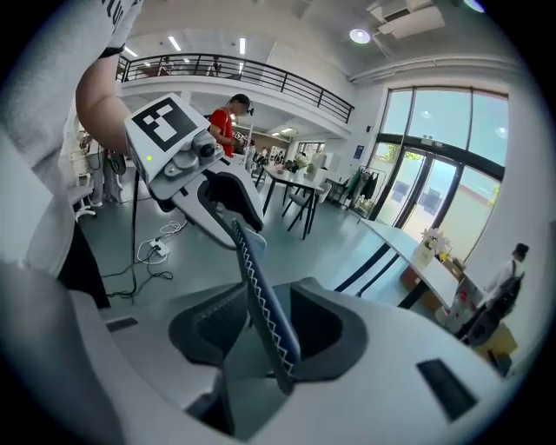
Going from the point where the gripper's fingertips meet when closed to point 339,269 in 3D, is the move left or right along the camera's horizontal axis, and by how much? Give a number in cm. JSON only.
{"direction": "right", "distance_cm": 79.5}

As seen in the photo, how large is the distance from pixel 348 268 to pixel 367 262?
783mm

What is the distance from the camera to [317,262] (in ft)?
4.686

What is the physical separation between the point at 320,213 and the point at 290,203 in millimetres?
1040

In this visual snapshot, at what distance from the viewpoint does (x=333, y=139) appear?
4.185m

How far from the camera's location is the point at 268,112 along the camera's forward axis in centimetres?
358.1

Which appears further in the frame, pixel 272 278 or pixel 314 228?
pixel 314 228

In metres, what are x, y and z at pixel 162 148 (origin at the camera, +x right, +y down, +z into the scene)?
(-0.111, -0.075, 0.100)

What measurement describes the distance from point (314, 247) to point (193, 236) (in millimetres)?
1477

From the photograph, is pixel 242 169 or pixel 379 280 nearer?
pixel 242 169

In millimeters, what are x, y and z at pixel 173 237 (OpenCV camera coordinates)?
(-998, 162, 1134)

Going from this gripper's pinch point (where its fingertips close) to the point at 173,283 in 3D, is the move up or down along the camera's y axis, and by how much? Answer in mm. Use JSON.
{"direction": "down", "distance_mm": 395}

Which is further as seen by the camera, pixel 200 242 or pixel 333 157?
pixel 333 157

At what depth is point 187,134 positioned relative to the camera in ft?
0.366

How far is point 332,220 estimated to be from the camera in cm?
274.0

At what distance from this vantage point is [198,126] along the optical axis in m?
0.117

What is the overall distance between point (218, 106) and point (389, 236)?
568.8 cm

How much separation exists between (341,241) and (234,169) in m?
2.254

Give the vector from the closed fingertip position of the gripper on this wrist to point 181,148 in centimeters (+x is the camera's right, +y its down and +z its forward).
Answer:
(-9.3, -13.3, 0.8)

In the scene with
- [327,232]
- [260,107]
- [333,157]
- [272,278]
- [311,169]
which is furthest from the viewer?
[311,169]

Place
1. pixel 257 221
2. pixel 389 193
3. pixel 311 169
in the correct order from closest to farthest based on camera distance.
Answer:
pixel 257 221 → pixel 389 193 → pixel 311 169

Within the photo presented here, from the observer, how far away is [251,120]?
4229 millimetres

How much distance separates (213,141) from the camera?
4.97 inches

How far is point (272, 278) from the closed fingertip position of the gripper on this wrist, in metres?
1.103

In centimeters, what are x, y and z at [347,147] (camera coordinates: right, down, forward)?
(249.0, -246.0, 365.2)

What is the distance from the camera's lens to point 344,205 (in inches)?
152.43

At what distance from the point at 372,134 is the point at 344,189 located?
74.29 inches
